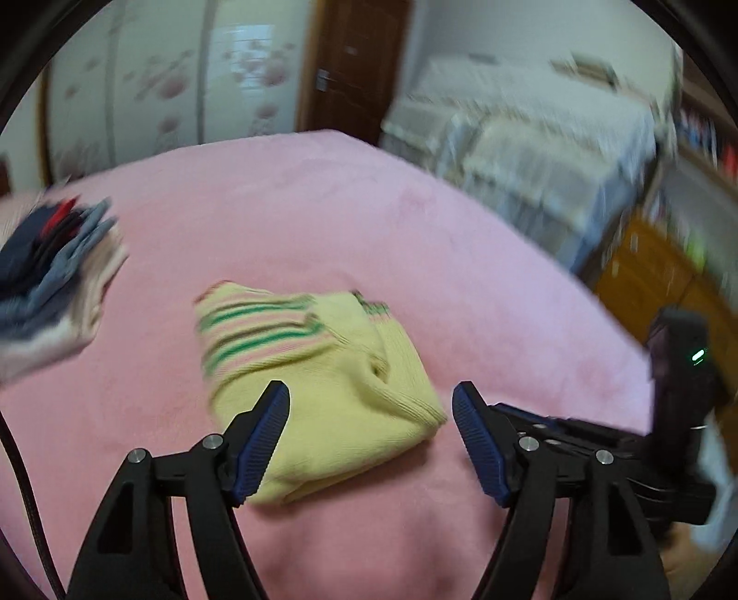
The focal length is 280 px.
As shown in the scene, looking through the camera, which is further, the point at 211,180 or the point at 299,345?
the point at 211,180

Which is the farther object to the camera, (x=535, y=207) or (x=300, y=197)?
(x=535, y=207)

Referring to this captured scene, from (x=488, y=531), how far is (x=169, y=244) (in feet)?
1.79

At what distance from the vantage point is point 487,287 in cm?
38.4

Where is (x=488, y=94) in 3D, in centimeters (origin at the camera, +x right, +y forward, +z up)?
(60.8, 102.6, 110.7)

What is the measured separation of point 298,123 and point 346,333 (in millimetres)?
2021

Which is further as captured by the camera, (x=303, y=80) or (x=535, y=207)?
(x=303, y=80)

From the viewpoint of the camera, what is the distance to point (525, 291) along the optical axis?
39.5cm

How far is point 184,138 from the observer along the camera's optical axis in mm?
1327

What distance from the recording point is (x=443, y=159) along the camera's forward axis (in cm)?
124.5

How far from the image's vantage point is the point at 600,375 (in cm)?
29.0

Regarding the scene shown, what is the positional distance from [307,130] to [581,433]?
278.9 centimetres

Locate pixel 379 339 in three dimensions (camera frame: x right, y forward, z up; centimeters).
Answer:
(0.9, 23.4, -2.1)

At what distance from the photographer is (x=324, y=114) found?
2.14 meters

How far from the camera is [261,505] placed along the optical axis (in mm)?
157

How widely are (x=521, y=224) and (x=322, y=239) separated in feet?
3.11

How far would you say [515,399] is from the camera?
0.26m

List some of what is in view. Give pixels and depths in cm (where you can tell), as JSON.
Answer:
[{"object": "small green light", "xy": [698, 356]}, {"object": "pink bedspread", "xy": [415, 222], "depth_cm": 50.5}, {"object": "yellow sweater", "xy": [323, 393], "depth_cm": 19.4}, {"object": "brown door", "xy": [355, 60]}]
